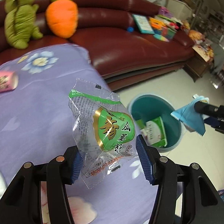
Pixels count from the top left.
How far is the green label @ (104, 130) located from the purple floral tablecloth @ (27, 118) (cm)? Write numbers in words.
Answer:
twenty-three centimetres
Tell me how far into the scene the point at (132, 27) sits, measured from the camera. Report lengths in cm. Write numbers in words.
Answer:
one hundred one centimetres
Which of the point at (45, 117) and the green label @ (104, 130) is the camera farther from?
Answer:
the point at (45, 117)
Am I right that the point at (113, 24) is closer to the camera than the purple floral tablecloth @ (27, 118), or not? Write 1 for yes and 0 for no.
Answer:
0
Camera-to-maroon leather sofa @ (133, 50) range (cm)? Write numbers in words.
Answer:
sixty-four centimetres
From the camera, how far is the orange carrot plush @ (61, 17) (cm)? Write numbers in words.
Answer:
fifty-one centimetres
